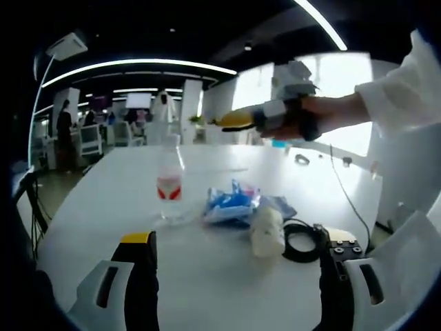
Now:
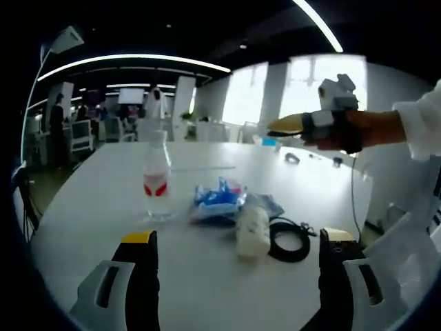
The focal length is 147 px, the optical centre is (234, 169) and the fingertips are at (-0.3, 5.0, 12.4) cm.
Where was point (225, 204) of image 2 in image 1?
[239, 207]
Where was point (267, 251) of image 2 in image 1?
[281, 252]
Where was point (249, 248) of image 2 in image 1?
[265, 250]
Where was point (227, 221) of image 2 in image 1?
[241, 223]
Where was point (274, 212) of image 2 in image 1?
[287, 214]
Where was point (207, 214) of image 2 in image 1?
[222, 216]
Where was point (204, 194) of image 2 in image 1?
[217, 196]
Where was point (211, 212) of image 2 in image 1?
[226, 214]
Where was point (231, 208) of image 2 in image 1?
[245, 210]
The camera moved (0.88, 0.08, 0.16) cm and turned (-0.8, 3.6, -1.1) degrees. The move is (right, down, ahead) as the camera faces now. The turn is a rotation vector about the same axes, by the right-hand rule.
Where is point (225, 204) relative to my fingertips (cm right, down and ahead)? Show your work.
Match in image 1: (239, 207)
Lens distortion: small
Corrected for the turn = (239, 207) rotated by (0.8, -3.6, 1.1) degrees = (229, 205)
Parallax in x = 229 - 225 = 4 px, too small to triangulate
Estimated depth: about 24.7 cm
Right of the camera = (x - centre x) * depth / focal length = (225 - 234) * 24.7 / 147 = -1.5 cm
Down from the camera = (y - centre y) * depth / focal length = (204 - 169) * 24.7 / 147 = 5.9 cm
Offset = (right, down, depth) - fingertips = (-1.5, 5.9, 24.7) - (-0.3, 5.0, 12.4) = (-1.2, 0.9, 12.3) cm
Between the fingers? no
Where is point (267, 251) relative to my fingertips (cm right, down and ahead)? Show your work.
Match in image 1: (281, 252)
Lens distortion: too large to triangulate
Estimated depth: about 20.4 cm
Right of the camera: about 5.2 cm
Down from the camera: about 13.1 cm
Offset = (right, down, depth) - fingertips = (5.2, 13.1, 20.4) - (-0.3, 5.0, 12.4) = (5.5, 8.1, 8.0) cm
Between the fingers? no
